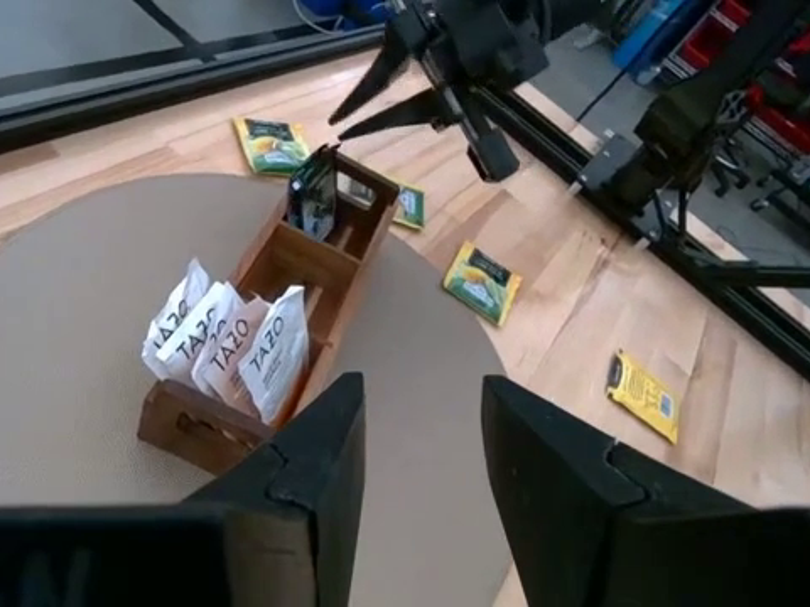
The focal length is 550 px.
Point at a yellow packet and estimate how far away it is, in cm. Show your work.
Location: (638, 390)
Opposite edges: (610, 370), (677, 421)
Size in the image = √((677 − 610)² + (421 − 370)²) = 84 px
Physical size ≈ 7.8 cm
Distance = focal length × physical size ÷ size in the image = 550 × 7.8 ÷ 84 = 51.1 cm
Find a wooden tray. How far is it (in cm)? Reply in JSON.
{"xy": [193, 427], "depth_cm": 27.6}
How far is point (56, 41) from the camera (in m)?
1.729
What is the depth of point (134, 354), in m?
0.329
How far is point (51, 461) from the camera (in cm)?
27.8
